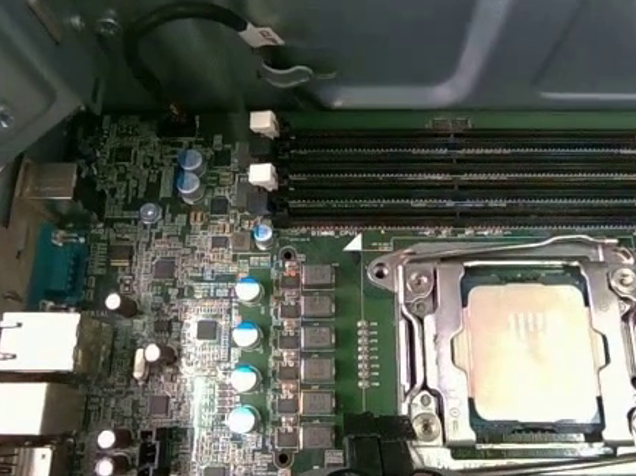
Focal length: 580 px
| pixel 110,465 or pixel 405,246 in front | pixel 110,465 |
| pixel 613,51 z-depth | 18 centimeters |
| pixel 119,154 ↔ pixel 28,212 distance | 4 centimeters |
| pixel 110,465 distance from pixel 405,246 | 12 centimeters |
